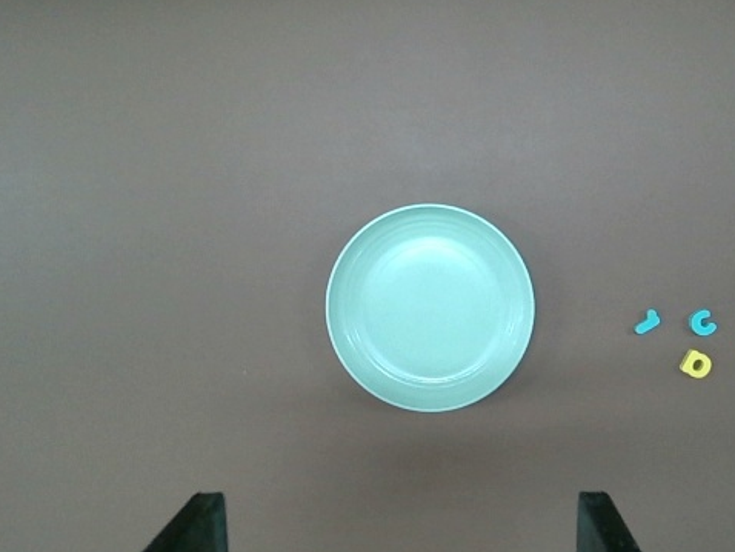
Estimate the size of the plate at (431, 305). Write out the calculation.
Actual size ≈ 19.6 cm
Edges: (326, 308), (534, 308)
Apparent size = 534 - 326 = 208 px
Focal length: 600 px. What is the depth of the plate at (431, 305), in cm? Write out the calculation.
Distance from the camera = focal length * actual size / apparent size = 600 * 19.6 / 208 = 56.5 cm
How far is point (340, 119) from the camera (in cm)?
57.9
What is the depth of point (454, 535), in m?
0.60
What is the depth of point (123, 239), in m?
0.59
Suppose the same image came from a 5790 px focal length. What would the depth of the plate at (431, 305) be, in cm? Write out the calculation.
Distance from the camera = focal length * actual size / apparent size = 5790 * 19.6 / 208 = 545.6 cm
